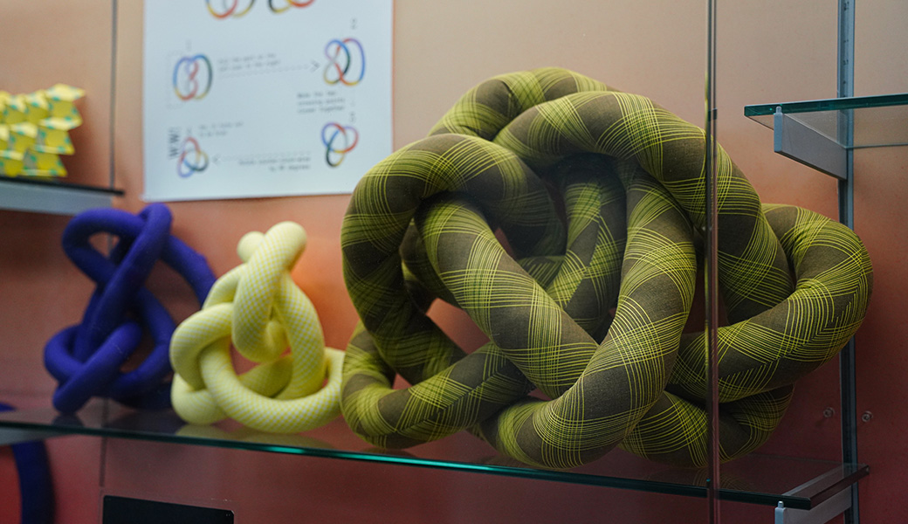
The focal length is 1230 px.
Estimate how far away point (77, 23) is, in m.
1.490
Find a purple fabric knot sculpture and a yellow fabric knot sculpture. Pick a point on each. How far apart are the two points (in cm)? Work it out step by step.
Purple fabric knot sculpture: pixel (120, 311), depth ≈ 144.0 cm
Yellow fabric knot sculpture: pixel (260, 341), depth ≈ 129.6 cm
Difference across the image ≈ 18.9 cm
Depth difference = 144.0 - 129.6 = 14.4 cm
Straight-line distance = √(difference across the image² + depth difference²) = √(18.9² + 14.4²) = 23.8 cm
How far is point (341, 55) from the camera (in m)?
1.345
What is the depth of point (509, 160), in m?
1.107
